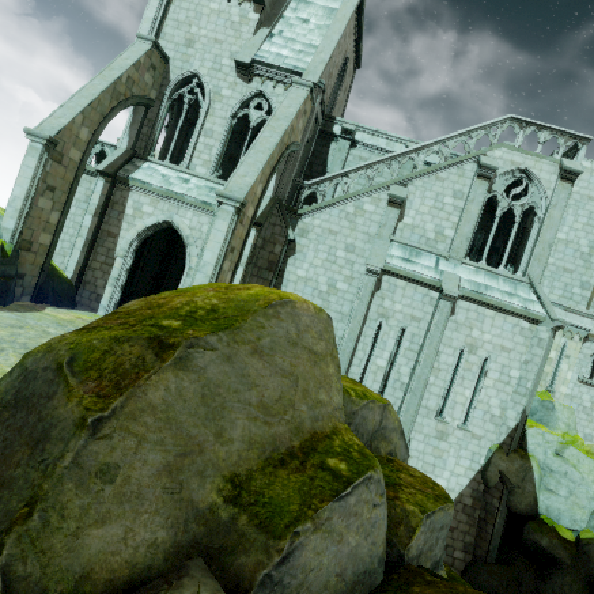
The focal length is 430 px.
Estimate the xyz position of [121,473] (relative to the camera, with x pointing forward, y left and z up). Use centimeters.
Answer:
(437, 174, -176)

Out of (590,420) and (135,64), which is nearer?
(135,64)

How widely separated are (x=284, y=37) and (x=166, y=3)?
553 cm

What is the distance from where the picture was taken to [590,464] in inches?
609

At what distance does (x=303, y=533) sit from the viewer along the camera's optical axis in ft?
15.3

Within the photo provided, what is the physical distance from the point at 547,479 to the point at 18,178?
856 inches

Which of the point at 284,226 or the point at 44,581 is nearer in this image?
the point at 44,581

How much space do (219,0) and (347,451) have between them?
21.0 meters

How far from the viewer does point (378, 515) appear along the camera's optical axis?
19.6ft

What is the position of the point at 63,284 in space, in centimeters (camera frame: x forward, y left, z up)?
(1774, 942, 50)

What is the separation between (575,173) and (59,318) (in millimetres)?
20487

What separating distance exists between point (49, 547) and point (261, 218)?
14911mm

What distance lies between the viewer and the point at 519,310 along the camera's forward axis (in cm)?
1695

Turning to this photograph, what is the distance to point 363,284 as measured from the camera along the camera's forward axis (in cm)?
1736

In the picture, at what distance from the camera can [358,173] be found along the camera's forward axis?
752 inches

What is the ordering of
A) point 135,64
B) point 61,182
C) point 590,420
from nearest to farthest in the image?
point 61,182, point 135,64, point 590,420

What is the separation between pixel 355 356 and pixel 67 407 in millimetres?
14122

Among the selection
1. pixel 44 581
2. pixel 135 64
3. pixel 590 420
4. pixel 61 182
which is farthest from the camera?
pixel 590 420

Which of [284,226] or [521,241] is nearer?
[284,226]

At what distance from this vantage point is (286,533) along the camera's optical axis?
4.53m

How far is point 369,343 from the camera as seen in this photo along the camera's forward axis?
1776 cm

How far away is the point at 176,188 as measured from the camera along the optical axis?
18525mm

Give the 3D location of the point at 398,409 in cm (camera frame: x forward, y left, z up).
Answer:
(1728, -409, -450)
